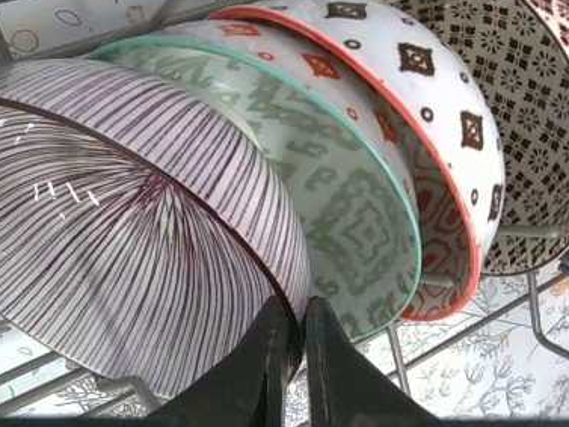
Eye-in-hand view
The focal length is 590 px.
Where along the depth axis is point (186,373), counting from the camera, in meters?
about 0.179 m
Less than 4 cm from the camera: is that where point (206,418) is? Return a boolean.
false
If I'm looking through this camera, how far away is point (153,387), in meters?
about 0.182 m
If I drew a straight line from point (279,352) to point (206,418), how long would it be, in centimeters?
about 3.2 cm
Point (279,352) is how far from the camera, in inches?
about 4.1 in
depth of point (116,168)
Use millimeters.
about 173 mm
